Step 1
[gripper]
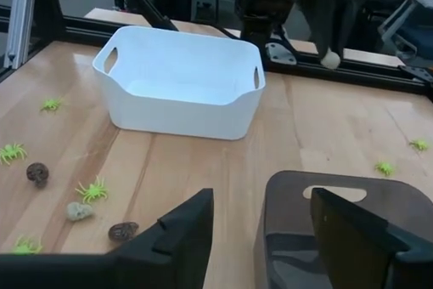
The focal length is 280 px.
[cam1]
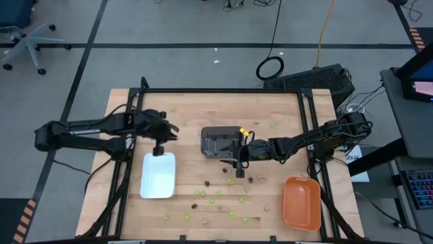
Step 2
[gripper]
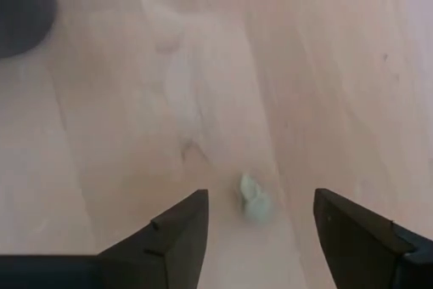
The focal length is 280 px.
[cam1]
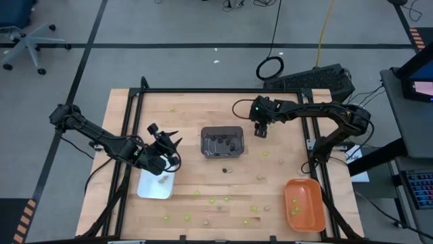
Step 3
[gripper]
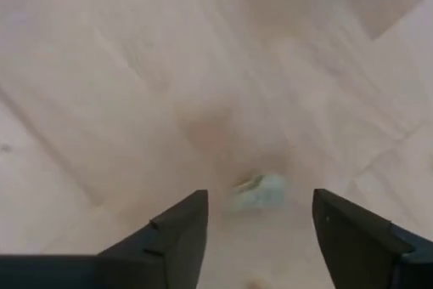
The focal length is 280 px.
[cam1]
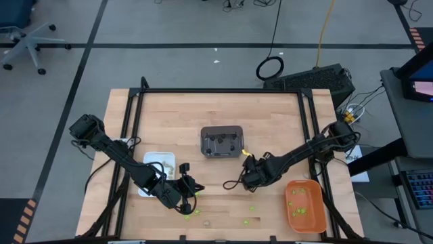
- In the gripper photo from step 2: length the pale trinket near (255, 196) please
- ~24 millimeters
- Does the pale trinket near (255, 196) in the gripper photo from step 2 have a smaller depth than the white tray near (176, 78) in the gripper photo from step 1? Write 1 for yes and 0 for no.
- 1
